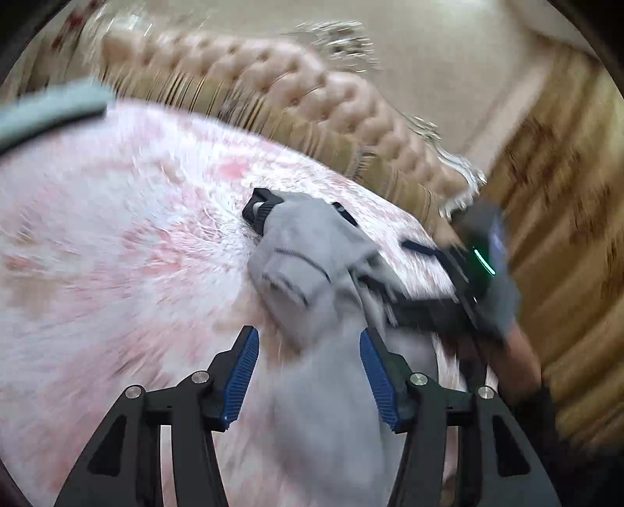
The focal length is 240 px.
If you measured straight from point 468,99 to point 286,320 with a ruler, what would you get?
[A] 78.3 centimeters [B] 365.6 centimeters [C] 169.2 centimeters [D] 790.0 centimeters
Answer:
[C]
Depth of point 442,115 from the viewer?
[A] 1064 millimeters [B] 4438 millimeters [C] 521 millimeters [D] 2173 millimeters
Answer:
[A]
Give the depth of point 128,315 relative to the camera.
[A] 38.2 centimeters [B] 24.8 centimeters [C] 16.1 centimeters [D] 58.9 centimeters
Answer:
[C]
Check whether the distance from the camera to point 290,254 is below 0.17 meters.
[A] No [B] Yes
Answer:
[A]
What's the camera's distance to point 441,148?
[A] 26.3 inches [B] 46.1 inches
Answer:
[B]
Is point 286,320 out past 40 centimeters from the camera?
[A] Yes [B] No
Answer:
[B]
